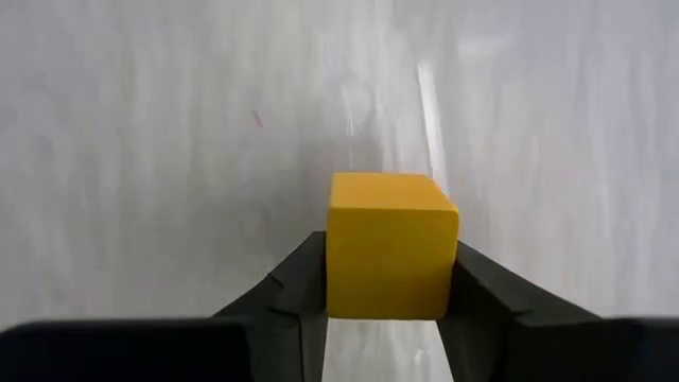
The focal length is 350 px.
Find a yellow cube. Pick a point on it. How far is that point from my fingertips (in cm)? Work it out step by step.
Where the fingertips would meet: at (373, 250), depth: about 10.9 cm
Yellow cube: at (393, 216), depth: about 7.4 cm
Forward = object depth - fingertip depth = 7.4 - 10.9 = -3.5 cm
Right of the fingertips: about 0.1 cm
Down from the fingertips: about -1.3 cm
Distance = sqrt(forward^2 + right^2 + down^2) = sqrt((-3.5)^2 + 0.1^2 + (-1.3)^2) = 3.7 cm
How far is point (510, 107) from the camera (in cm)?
13.0
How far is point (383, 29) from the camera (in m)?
0.127
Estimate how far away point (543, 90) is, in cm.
12.9
